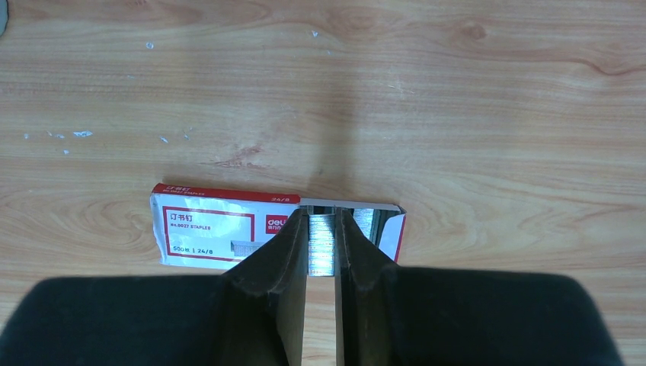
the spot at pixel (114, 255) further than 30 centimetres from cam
no
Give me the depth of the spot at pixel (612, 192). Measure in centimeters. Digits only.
15.3
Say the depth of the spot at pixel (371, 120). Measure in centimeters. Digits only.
14.4
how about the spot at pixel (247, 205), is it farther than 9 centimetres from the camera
yes
